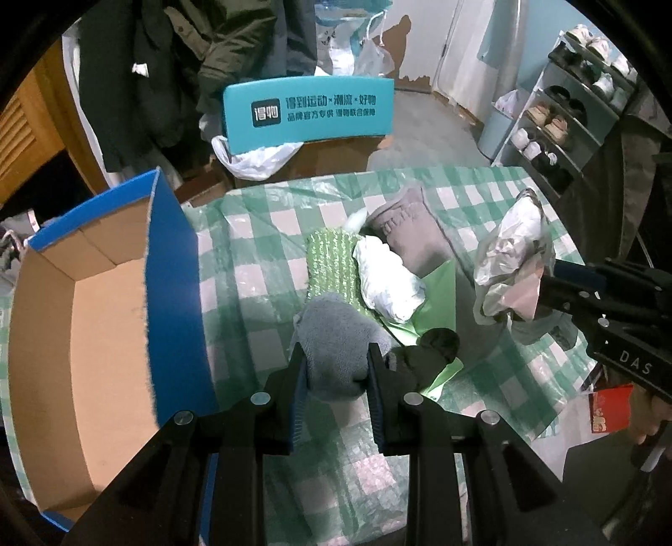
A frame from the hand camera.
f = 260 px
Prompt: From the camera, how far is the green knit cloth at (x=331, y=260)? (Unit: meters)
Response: 0.262 meters.

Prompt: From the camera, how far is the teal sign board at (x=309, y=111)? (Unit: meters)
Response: 0.404 meters.

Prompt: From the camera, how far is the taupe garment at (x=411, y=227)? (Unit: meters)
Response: 0.246 meters.

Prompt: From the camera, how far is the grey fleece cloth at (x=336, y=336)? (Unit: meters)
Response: 0.114 meters.

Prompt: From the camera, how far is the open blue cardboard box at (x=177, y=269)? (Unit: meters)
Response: 0.186 meters.

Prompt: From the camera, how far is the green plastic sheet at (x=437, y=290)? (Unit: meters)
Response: 0.228 meters.

